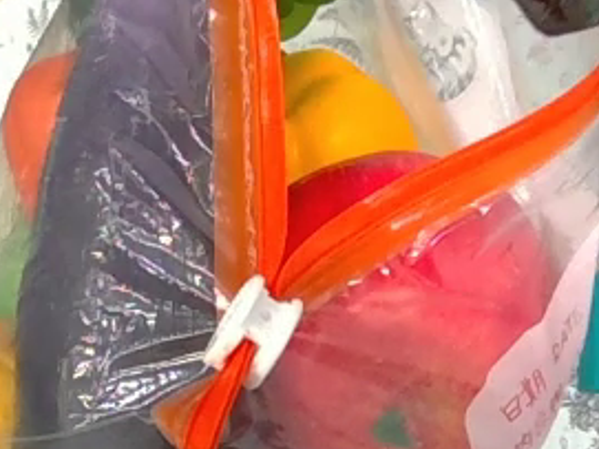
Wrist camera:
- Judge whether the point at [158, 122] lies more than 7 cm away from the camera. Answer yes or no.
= yes
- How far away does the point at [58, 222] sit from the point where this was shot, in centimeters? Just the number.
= 16.2
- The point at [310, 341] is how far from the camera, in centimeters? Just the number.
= 16.2
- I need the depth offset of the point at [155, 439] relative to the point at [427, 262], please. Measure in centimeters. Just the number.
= -2.5
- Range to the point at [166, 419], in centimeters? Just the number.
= 14.2
